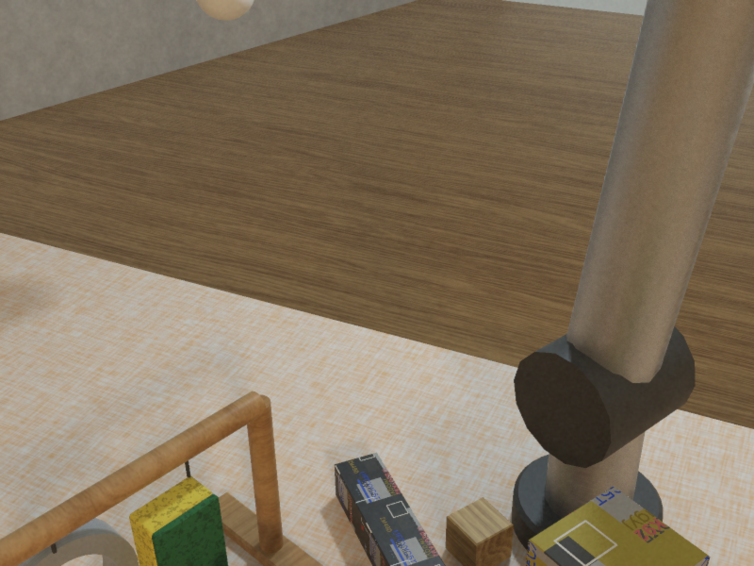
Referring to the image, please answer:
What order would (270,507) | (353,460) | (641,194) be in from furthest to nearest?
(353,460), (270,507), (641,194)

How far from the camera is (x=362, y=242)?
2.797 m

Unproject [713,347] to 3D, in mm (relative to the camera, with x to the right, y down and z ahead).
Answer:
(833, 160, 2318)

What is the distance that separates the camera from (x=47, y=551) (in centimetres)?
63.1

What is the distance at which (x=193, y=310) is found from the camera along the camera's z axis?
115.1cm

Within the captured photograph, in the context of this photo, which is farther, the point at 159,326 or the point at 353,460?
the point at 159,326

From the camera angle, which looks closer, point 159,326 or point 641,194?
point 641,194

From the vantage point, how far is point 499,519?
2.605 feet

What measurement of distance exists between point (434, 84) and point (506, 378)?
3097mm

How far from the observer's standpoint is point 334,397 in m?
1.002

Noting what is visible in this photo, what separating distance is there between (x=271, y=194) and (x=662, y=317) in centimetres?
249.0

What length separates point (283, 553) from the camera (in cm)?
80.2

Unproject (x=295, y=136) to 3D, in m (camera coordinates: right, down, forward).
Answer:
(-0.305, -0.548, 3.506)

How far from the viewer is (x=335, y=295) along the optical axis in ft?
8.351

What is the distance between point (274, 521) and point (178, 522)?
0.448ft

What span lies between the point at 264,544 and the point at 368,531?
89mm

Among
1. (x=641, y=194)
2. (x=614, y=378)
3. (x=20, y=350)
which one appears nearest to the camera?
(x=641, y=194)

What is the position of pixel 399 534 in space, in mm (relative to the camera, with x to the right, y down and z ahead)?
(18, 209, 782)

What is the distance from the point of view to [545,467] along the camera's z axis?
85.5 cm

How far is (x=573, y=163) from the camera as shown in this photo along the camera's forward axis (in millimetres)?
3266

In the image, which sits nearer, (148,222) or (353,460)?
(353,460)

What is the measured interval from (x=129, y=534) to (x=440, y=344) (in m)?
1.553

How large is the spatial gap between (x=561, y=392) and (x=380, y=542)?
0.197m
